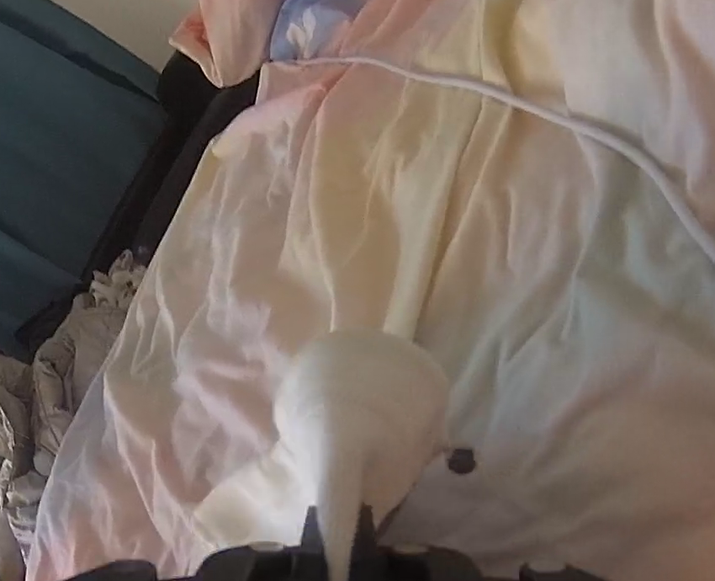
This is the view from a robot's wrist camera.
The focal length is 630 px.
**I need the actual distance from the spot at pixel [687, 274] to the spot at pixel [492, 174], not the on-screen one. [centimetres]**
13.1 centimetres.

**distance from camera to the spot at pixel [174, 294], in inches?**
22.8 inches.

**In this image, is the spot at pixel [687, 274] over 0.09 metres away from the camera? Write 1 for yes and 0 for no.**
1

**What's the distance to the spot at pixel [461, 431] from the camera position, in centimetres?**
26.0 centimetres.

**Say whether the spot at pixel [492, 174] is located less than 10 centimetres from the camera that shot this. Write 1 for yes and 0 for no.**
0

